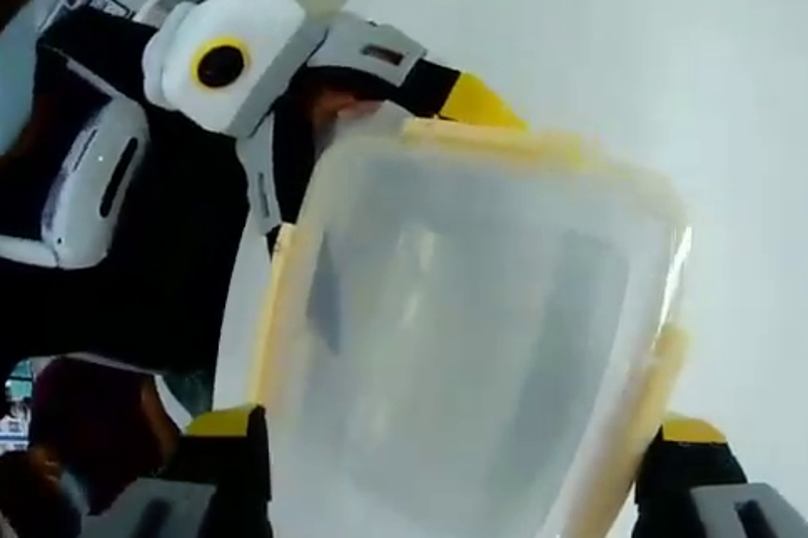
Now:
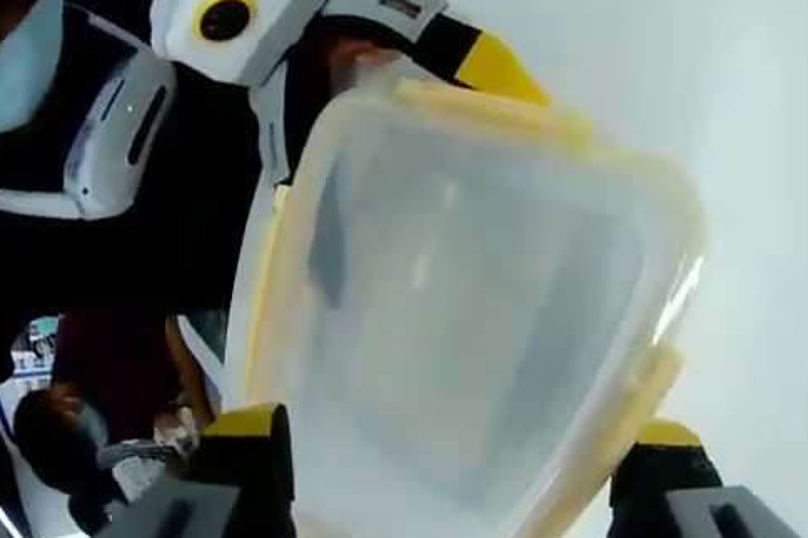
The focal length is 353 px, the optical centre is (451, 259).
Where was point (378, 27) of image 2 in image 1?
[362, 76]
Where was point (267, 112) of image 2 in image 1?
[256, 163]
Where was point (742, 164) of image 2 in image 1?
[707, 176]
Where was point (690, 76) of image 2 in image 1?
[651, 104]
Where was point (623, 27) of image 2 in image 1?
[587, 67]
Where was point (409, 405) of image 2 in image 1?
[414, 443]
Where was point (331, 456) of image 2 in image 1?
[335, 506]
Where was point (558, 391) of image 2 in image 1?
[562, 410]
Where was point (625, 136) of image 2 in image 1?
[598, 165]
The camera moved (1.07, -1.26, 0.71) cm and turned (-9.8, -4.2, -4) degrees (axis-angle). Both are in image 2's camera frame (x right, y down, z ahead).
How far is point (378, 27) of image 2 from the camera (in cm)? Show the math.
Same point in image 1: (362, 76)
Lens distortion: too large to triangulate
Depth ≈ 13.2 cm
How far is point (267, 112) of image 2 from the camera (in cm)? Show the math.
Same point in image 1: (256, 163)
Lens distortion: too large to triangulate
Depth ≈ 16.6 cm
